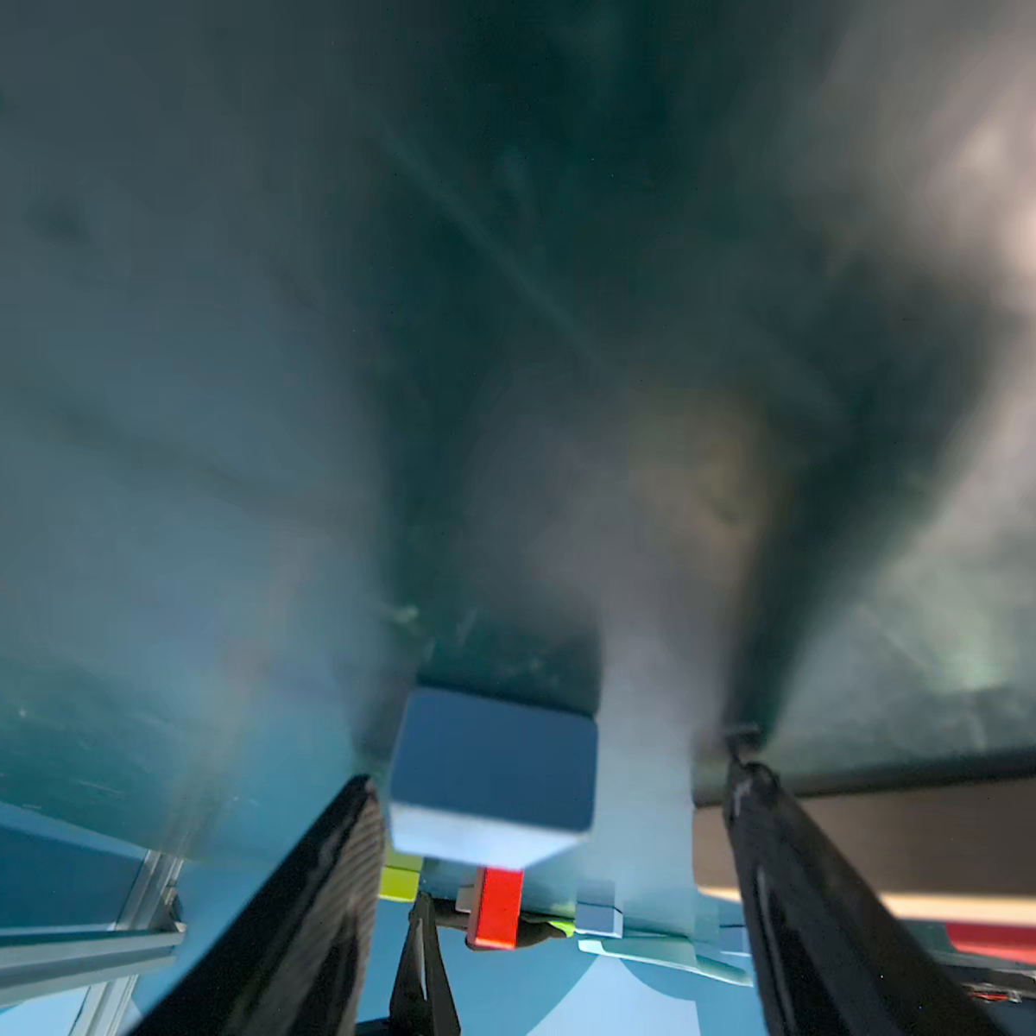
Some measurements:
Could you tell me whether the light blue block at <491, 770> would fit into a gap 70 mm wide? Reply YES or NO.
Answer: YES
